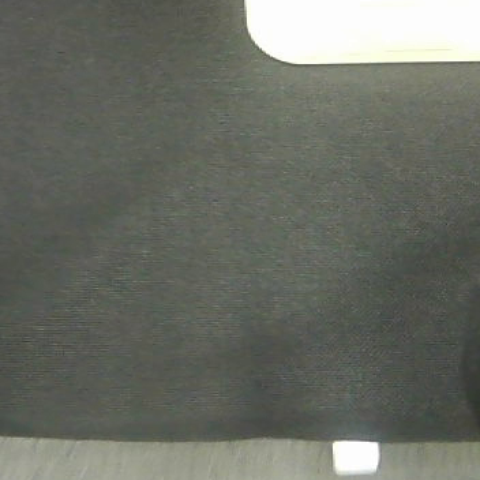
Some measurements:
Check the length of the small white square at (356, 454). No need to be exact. 2 cm
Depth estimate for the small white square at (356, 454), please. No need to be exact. 30 cm
